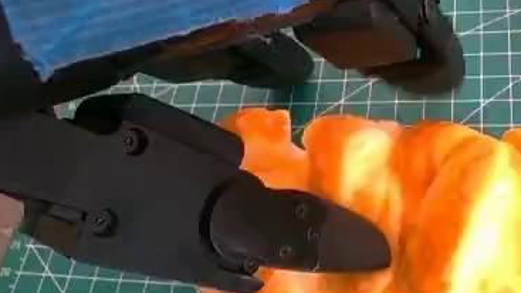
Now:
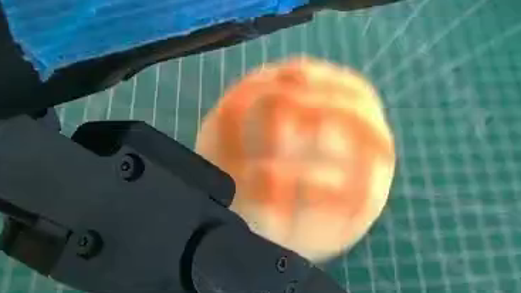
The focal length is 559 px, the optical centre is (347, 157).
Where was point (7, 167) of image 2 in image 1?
on the gripper
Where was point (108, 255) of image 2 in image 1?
on the gripper
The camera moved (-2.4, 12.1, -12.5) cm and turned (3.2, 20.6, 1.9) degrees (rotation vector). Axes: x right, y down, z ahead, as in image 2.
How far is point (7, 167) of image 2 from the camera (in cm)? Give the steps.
Same point in image 1: it moves with the camera, so can't triangulate
Estimated depth ≈ 6.6 cm
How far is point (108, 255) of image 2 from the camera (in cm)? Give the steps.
Same point in image 1: it moves with the camera, so can't triangulate
Estimated depth ≈ 7.7 cm
